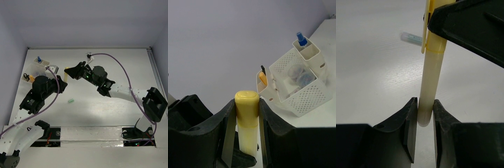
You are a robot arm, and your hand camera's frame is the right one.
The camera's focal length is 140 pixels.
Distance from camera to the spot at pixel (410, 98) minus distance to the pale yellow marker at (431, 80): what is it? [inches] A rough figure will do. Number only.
11
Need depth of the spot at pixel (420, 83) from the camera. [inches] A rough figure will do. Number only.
16
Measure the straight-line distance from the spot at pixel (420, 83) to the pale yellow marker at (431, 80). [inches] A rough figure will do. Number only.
11
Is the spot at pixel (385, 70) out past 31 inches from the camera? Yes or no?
no
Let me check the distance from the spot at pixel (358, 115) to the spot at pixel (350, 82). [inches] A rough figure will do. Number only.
3
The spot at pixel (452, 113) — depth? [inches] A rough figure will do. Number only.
16
